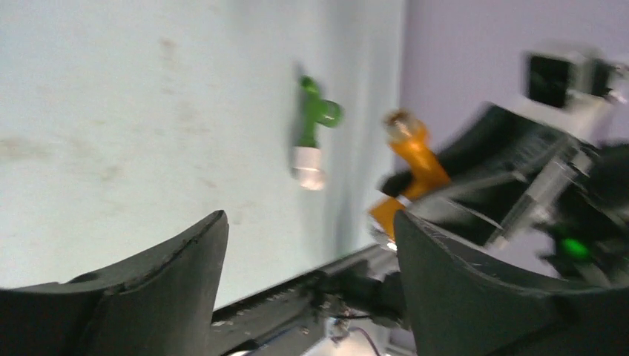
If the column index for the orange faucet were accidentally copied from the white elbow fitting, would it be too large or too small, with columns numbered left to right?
too small
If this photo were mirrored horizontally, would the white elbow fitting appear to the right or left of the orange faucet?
right
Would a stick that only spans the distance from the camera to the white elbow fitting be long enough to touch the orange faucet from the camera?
yes
